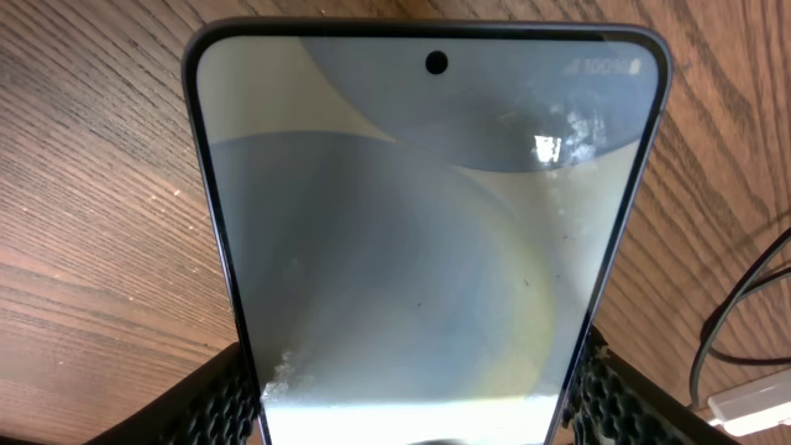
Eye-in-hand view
* **tool-frame move to the phone @ (x=424, y=147):** right: 0.006 m, up: 0.054 m, back: 0.006 m
